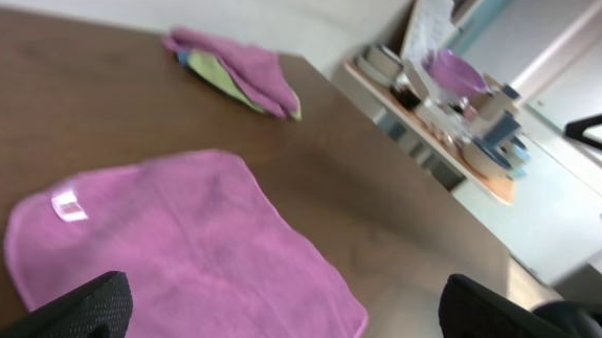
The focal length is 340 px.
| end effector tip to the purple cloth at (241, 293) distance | 252 mm. |
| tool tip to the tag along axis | 174 mm. |
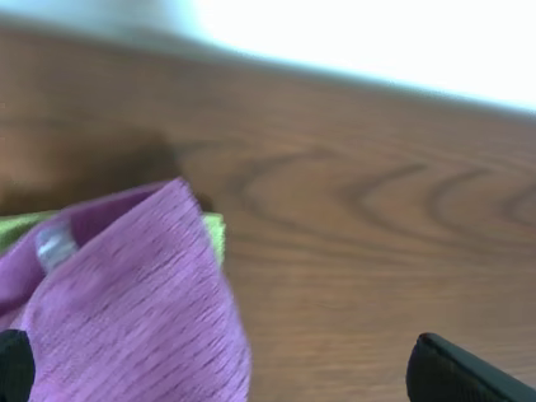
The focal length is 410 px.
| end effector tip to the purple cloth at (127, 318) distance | 127 mm. |
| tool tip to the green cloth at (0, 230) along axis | 127 mm. |
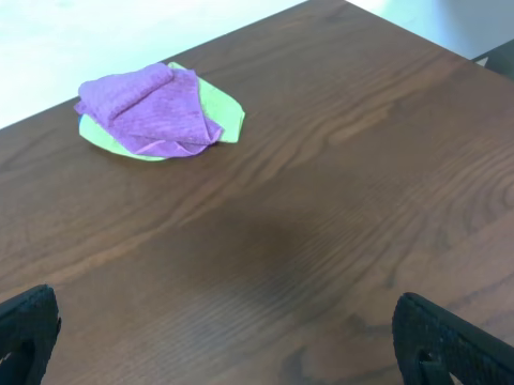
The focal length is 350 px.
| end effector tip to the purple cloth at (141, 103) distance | 402 mm. |
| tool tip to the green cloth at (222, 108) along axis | 418 mm. |
